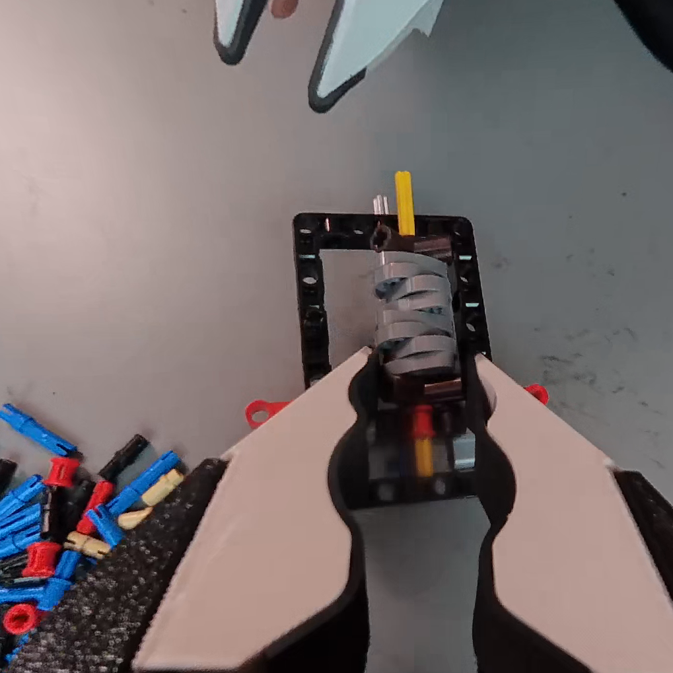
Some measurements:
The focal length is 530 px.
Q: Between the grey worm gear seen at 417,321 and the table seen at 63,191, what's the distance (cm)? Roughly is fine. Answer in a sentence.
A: They're about 14 centimeters apart.
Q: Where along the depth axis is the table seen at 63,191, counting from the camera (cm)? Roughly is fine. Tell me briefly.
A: Close to 21 centimeters.
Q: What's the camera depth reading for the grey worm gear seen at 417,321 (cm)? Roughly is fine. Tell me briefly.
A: Roughly 14 centimeters.
